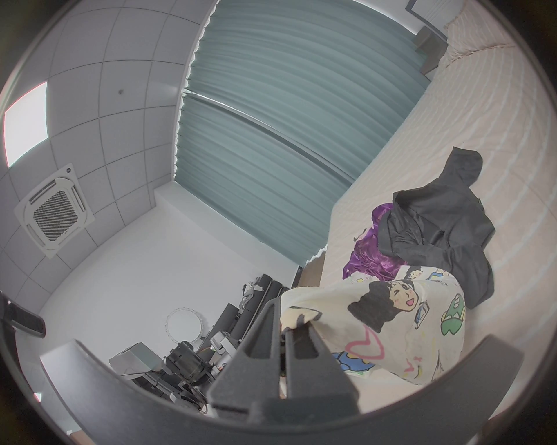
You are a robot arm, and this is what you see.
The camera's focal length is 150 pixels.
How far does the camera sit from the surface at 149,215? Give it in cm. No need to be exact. Around 219 cm.
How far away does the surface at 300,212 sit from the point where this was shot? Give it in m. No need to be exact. The depth is 1.95 m.
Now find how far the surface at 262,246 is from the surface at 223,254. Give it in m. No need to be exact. About 0.64 m, straight-line.
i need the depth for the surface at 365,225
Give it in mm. Estimated at 672 mm.
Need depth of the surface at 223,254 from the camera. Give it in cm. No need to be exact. The camera is 227 cm from the surface at 223,254.
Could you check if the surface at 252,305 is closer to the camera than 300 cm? yes
